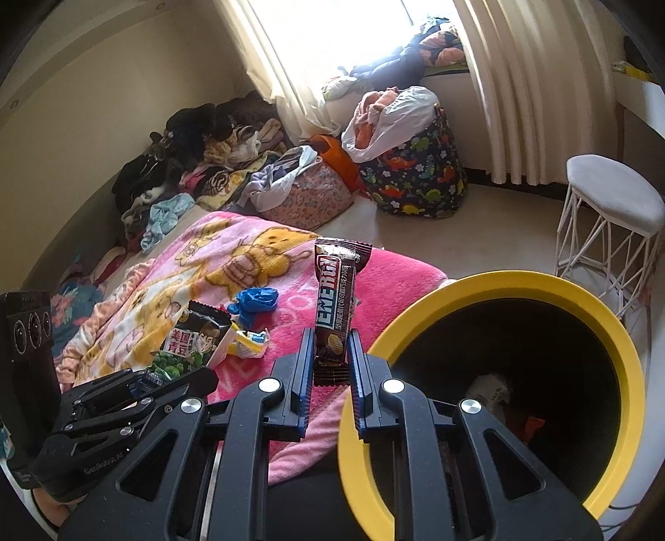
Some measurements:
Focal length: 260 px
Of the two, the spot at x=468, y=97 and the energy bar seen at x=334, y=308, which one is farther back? spot at x=468, y=97
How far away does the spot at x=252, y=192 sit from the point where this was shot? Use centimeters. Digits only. 138.5
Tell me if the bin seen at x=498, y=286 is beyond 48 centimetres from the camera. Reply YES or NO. NO
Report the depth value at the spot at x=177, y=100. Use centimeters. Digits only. 171.1
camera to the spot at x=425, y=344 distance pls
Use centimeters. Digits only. 22.7
